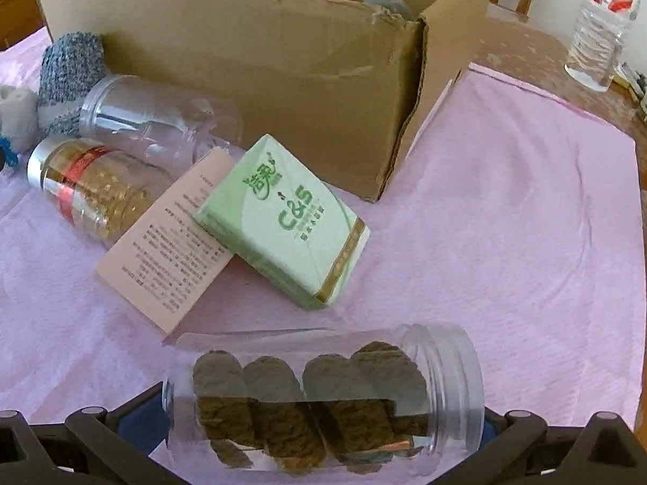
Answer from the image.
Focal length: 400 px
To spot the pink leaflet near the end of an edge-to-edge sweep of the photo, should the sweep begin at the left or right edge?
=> Right.
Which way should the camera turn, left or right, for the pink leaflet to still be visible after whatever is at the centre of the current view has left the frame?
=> Left.
